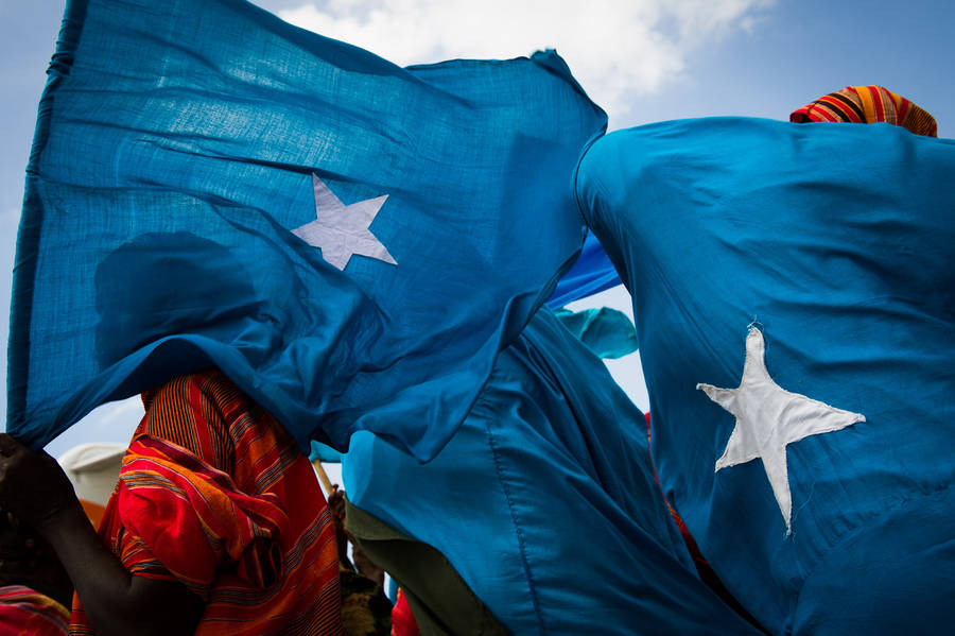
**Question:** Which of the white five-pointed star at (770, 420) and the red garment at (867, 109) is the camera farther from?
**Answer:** red garment

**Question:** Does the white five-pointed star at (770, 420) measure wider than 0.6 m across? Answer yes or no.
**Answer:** no

